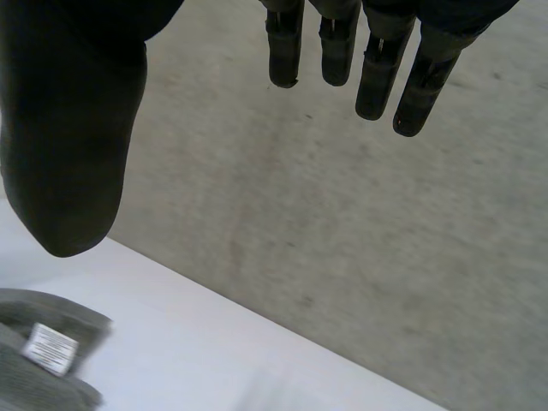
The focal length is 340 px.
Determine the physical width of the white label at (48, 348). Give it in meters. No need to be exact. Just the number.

0.05

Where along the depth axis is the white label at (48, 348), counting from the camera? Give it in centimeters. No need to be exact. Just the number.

35

